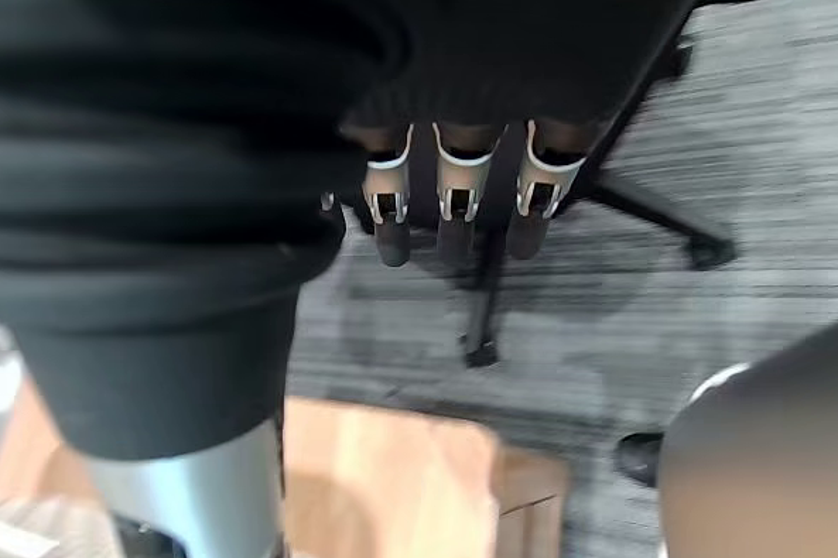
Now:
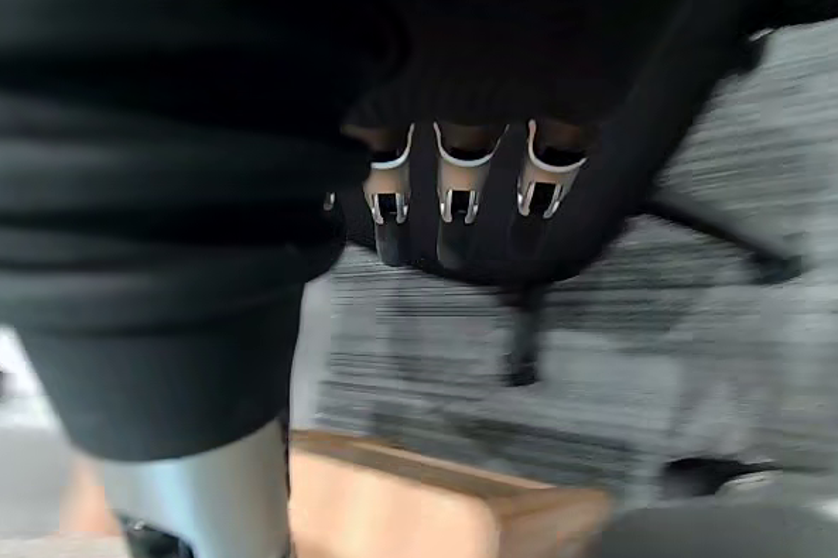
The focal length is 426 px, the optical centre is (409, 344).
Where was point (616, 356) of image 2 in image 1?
[569, 337]
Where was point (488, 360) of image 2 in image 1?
[445, 343]
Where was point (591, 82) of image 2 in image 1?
on the gripper
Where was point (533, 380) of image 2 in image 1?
[491, 361]
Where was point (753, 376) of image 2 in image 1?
[691, 352]
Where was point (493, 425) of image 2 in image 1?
[452, 408]
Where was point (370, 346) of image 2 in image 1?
[326, 331]
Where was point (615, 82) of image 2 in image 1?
on the gripper
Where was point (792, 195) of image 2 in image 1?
[720, 191]
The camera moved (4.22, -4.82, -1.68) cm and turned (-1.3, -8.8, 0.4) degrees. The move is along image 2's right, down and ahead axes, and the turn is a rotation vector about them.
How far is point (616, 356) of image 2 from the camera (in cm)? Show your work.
In image 1: (569, 337)
Lens distortion: small
Corrected for the turn = (569, 337) rotated by (1.3, 8.8, -0.4) degrees = (649, 325)
Shift in x = 649 - 616 = 33 px
Pixels from centre = 649 - 409 = 240 px
Depth = (focal length * move right - pixels from centre * move ahead) / shift = (426 * 4.22 - 240 * (-1.68)) / 33 = (1797.72 - (-403.2)) / 33 = 2200.92 / 33 = 66.7 cm
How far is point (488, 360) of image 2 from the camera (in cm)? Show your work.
In image 1: (445, 343)
Lens distortion: small
Corrected for the turn = (445, 343) rotated by (1.3, 8.8, -0.4) degrees = (512, 333)
Shift in y = 333 - 360 = -27 px
Pixels from centre = 333 - 344 = -11 px
Depth = (focal length * move down - pixels from centre * move ahead) / shift = (426 * (-4.82) - (-11) * (-1.68)) / (-27) = (-2053.32 - 18.48) / (-27) = -2071.8 / (-27) = 76.7 cm
